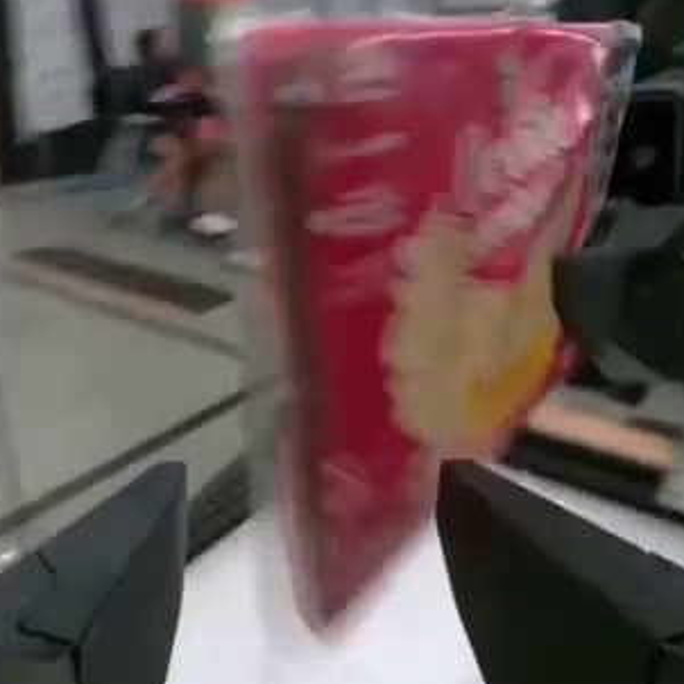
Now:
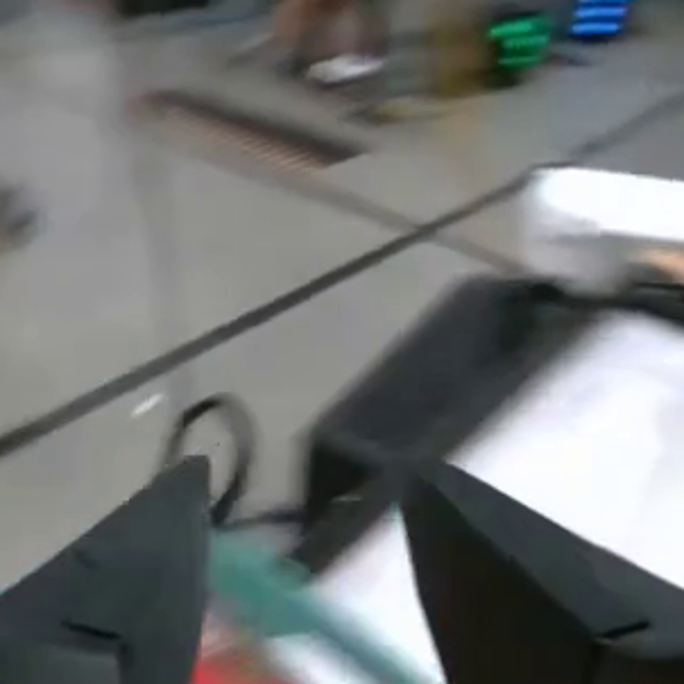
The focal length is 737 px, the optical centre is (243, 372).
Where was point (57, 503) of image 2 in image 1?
out of view
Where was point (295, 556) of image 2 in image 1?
out of view
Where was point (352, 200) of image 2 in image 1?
[221, 344]
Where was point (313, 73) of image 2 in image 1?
[194, 228]
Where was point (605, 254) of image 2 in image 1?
hidden
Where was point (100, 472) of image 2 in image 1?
out of view
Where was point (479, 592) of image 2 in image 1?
on the gripper
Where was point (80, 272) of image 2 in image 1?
out of view
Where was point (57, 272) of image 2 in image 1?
out of view
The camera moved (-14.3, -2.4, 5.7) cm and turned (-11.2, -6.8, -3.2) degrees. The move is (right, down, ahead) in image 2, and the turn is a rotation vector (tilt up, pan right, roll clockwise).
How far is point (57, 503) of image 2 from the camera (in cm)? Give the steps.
Same point in image 1: out of view, so can't triangulate
Estimated depth ≈ 164.5 cm
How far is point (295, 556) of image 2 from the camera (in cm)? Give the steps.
Same point in image 1: out of view, so can't triangulate
Estimated depth ≈ 42.6 cm
